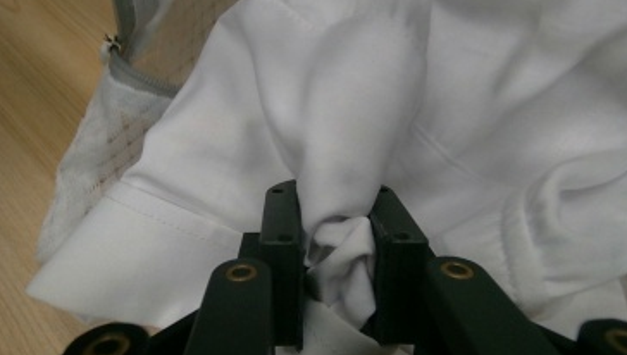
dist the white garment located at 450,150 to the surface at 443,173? ~0.9 centimeters
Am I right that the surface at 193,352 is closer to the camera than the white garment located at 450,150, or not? yes
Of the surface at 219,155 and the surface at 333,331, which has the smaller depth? the surface at 333,331
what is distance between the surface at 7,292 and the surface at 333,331 ~13.1 centimeters
